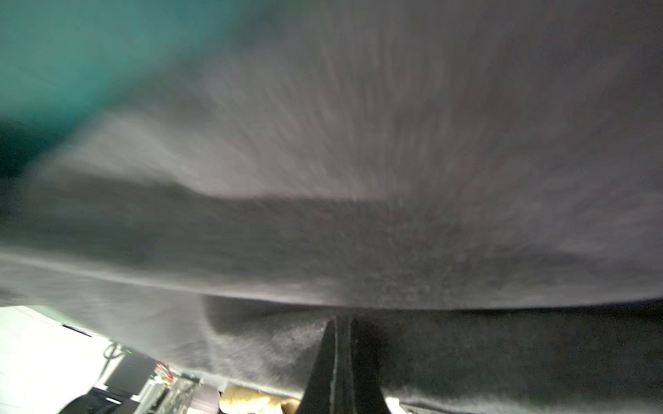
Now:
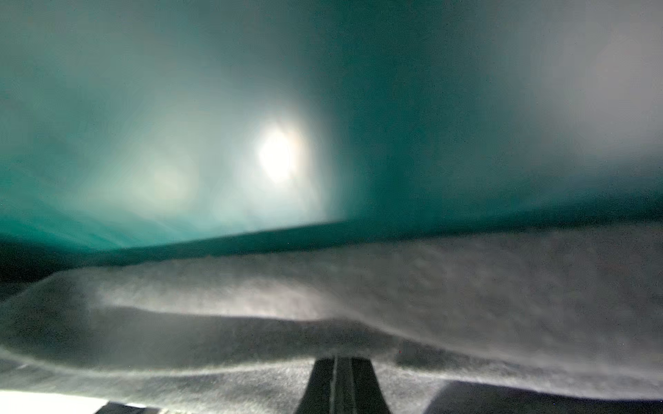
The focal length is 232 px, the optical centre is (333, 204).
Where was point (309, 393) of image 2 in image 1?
on the gripper
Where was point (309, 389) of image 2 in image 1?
on the gripper
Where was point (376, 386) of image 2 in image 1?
on the gripper
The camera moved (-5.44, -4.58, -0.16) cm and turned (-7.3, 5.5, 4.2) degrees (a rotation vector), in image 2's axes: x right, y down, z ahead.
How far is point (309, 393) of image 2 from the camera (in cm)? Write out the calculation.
In image 1: it moves with the camera, so can't triangulate
Depth by eye ≈ 6.7 cm
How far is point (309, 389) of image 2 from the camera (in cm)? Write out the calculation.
In image 1: it moves with the camera, so can't triangulate
Depth by eye ≈ 6.8 cm
